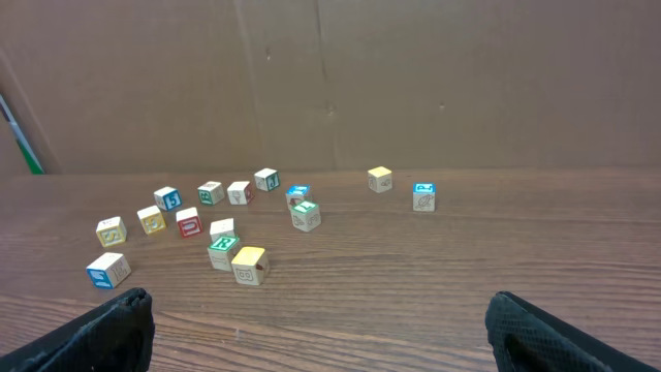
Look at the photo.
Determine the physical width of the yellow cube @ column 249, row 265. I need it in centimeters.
3.9 cm
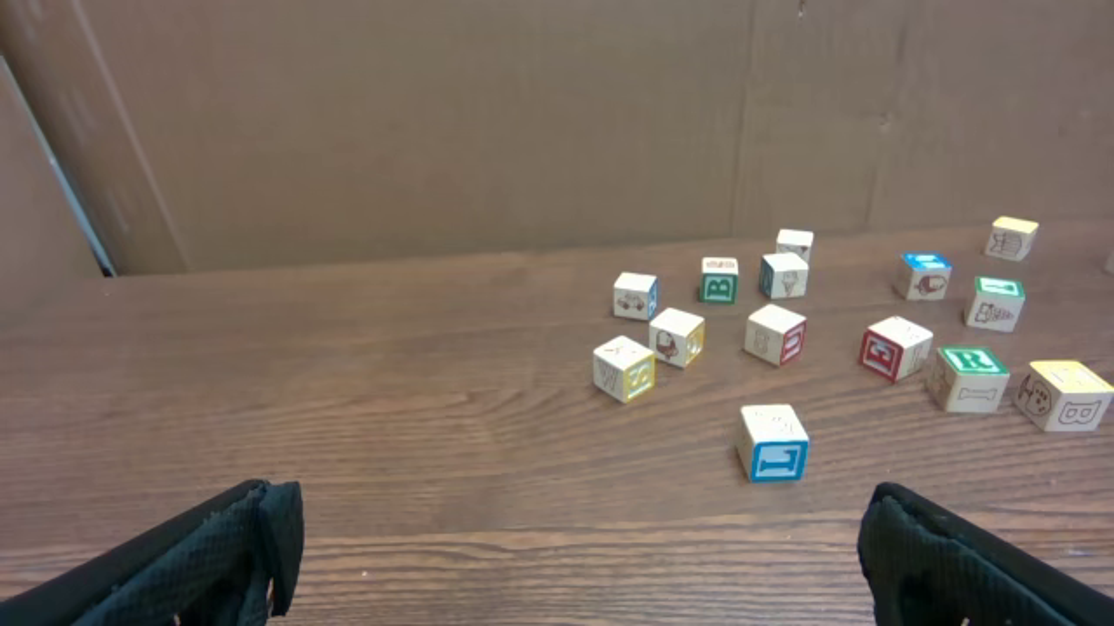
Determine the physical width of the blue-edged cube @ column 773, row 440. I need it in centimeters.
3.4 cm
